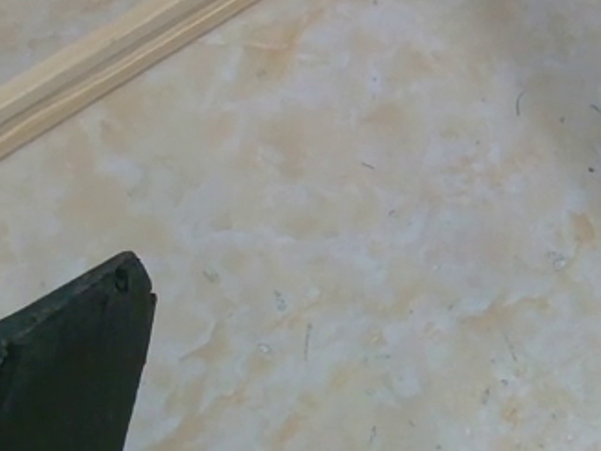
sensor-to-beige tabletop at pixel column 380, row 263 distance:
42.6 centimetres
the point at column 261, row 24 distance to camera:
47.1 centimetres
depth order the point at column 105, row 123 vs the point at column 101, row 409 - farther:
the point at column 105, row 123
